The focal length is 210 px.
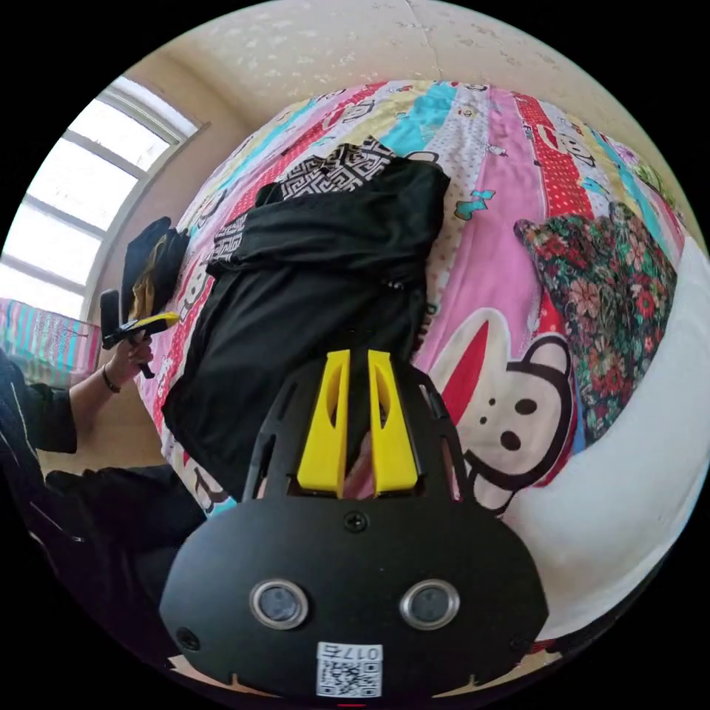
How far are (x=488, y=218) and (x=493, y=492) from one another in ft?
1.052

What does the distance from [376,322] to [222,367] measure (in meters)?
0.231

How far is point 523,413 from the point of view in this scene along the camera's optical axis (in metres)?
0.161

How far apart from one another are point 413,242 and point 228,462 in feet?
1.304

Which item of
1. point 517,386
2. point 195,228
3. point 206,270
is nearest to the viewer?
point 517,386

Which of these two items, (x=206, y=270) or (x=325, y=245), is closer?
(x=325, y=245)

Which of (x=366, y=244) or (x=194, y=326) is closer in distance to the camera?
(x=366, y=244)

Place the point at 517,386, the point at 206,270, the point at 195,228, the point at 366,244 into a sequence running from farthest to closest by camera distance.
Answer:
the point at 195,228
the point at 206,270
the point at 366,244
the point at 517,386

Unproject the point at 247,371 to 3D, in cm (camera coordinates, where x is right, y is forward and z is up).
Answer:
(-14.7, 25.6, -1.0)

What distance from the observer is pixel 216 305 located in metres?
0.321

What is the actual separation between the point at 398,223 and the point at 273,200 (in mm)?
262

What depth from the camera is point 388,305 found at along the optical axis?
23.2cm

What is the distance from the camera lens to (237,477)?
0.254m

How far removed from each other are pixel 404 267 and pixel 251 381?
236 millimetres

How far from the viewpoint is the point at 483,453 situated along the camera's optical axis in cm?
17.1

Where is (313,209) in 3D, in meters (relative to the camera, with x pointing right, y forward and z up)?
(-0.065, 0.258, 0.232)

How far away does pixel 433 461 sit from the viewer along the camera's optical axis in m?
0.064

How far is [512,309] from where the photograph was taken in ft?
0.590

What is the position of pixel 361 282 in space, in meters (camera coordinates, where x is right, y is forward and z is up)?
(0.006, 0.238, 0.098)

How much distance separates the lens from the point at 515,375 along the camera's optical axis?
0.170m

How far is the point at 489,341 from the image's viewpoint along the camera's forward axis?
18.7cm

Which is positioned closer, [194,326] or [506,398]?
[506,398]

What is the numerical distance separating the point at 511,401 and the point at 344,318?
20.0 cm
